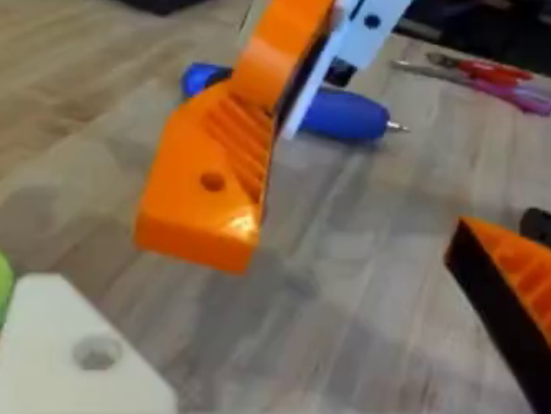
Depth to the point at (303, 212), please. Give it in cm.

About 50.4 cm.

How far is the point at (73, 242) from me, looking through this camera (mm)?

About 409 mm.

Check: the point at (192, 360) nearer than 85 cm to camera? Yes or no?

Yes.

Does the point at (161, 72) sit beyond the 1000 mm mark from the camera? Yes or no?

No.

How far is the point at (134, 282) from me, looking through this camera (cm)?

About 39.3 cm.

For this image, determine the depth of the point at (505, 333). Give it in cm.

About 15.4 cm.

